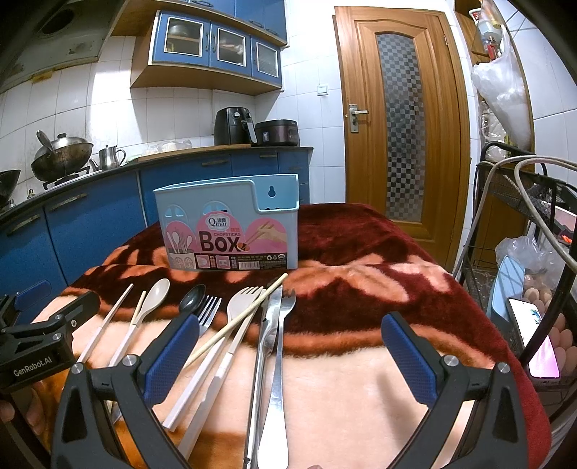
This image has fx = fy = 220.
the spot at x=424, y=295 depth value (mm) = 193
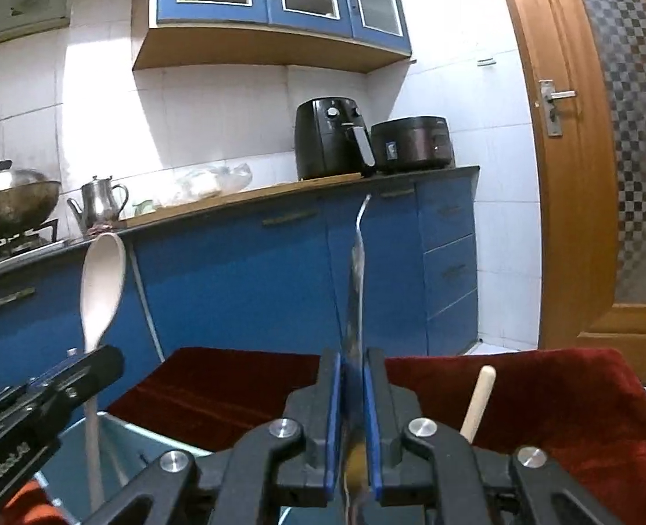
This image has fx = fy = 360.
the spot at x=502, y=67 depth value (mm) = 1078
